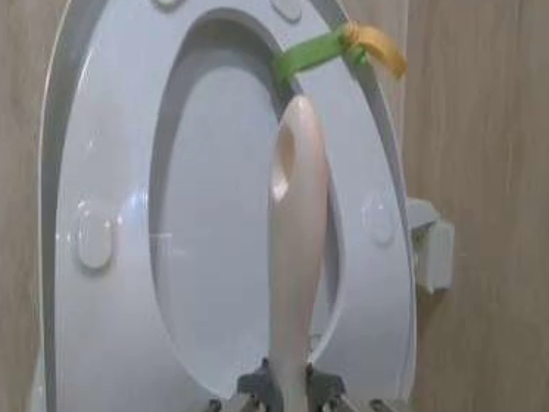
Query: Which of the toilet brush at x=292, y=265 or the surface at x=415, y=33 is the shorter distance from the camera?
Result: the toilet brush at x=292, y=265
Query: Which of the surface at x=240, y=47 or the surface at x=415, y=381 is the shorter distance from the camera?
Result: the surface at x=240, y=47
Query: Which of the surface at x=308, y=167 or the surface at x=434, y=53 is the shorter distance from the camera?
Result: the surface at x=308, y=167
